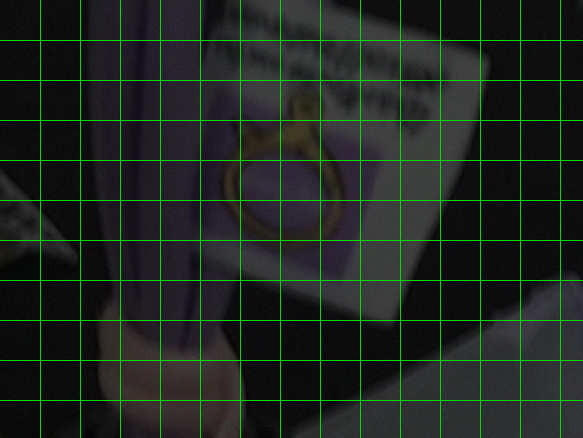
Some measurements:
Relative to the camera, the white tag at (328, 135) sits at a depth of 96 millimetres.
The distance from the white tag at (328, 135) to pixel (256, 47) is 12 millimetres.
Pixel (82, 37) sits 326 millimetres from the camera.
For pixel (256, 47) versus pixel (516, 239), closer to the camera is pixel (256, 47).
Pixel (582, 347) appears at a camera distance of 339 millimetres.
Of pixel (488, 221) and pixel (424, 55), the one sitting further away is pixel (488, 221).
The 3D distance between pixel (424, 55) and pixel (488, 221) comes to 267 millimetres.
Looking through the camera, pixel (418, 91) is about 94 millimetres away.
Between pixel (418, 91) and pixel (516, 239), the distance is 270 millimetres.
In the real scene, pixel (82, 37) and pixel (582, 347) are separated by 214 millimetres, point to point.
